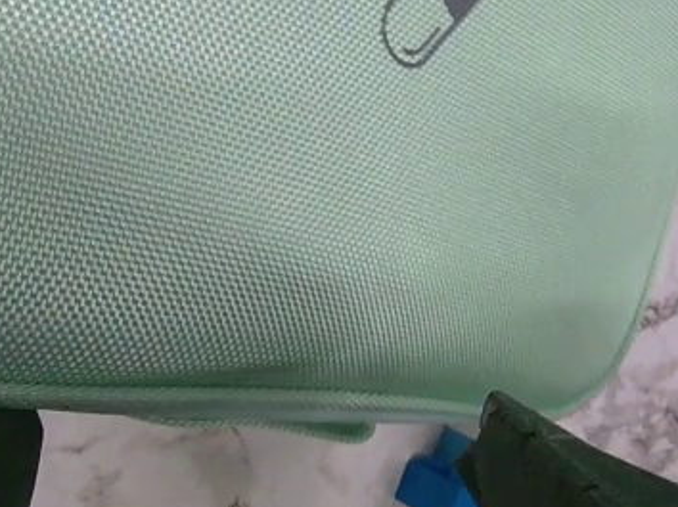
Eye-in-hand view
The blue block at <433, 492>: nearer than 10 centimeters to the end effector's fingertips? Nope.
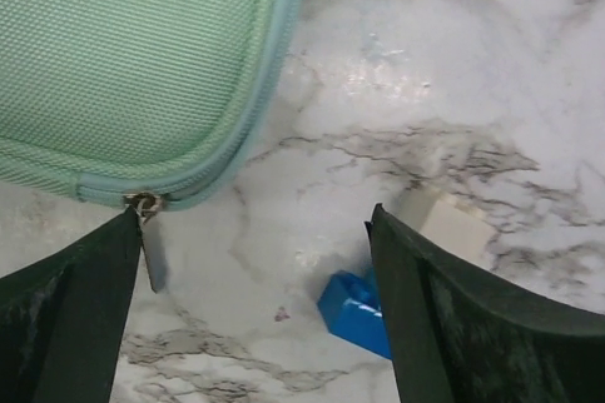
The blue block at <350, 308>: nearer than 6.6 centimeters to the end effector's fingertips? Nope.
